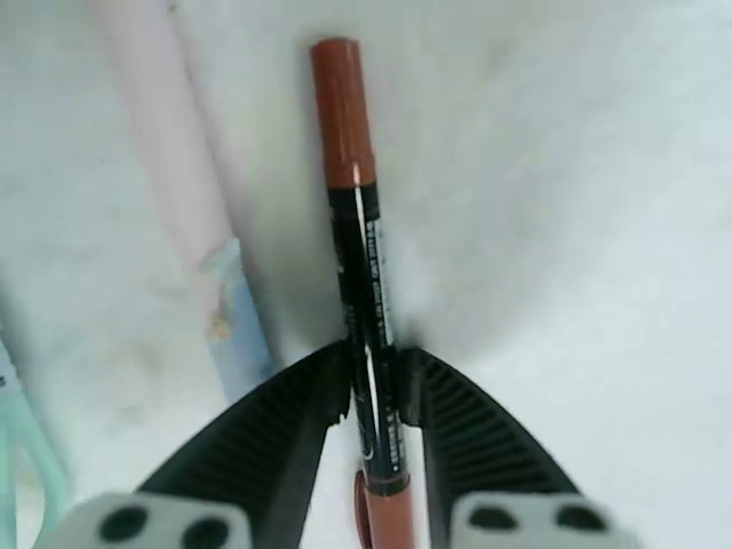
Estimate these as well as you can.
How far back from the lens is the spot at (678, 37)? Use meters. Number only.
0.088
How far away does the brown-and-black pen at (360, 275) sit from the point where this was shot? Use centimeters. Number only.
11.4
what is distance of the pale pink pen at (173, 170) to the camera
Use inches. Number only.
4.1
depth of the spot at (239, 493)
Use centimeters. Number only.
8.4
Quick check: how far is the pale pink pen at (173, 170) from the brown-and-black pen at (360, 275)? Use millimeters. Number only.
44
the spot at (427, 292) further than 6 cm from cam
yes
